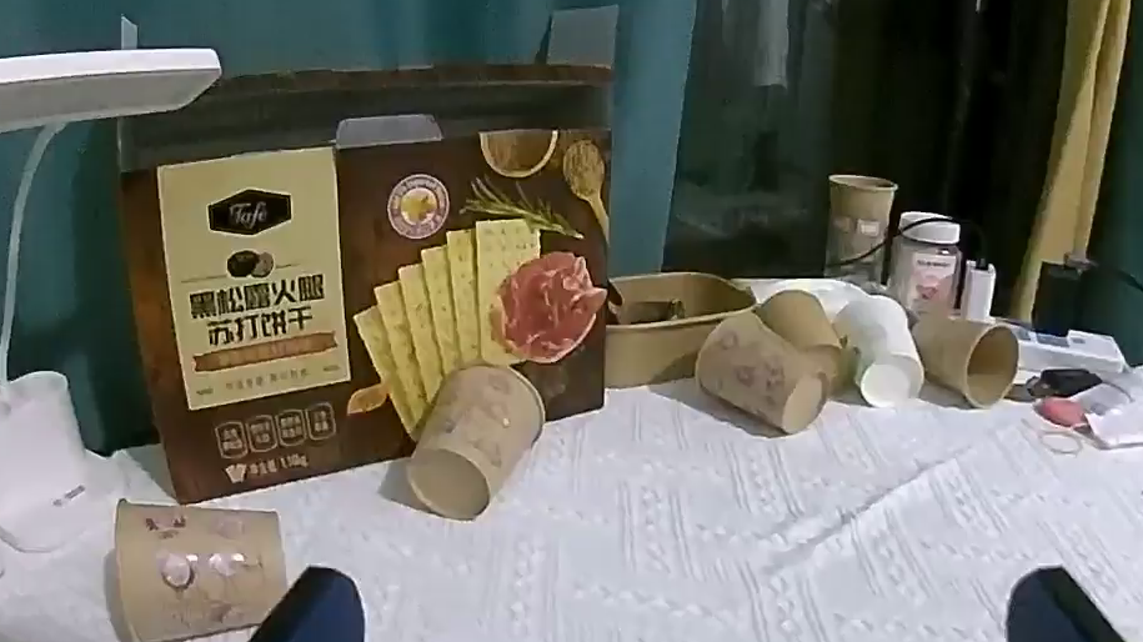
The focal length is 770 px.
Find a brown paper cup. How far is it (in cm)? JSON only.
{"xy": [486, 415], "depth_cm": 45.8}
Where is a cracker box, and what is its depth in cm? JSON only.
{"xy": [332, 240], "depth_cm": 43.3}
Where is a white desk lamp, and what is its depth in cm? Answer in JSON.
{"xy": [35, 477], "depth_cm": 36.1}
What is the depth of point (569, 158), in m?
0.52
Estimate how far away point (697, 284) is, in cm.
74.4
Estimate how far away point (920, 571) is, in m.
0.43
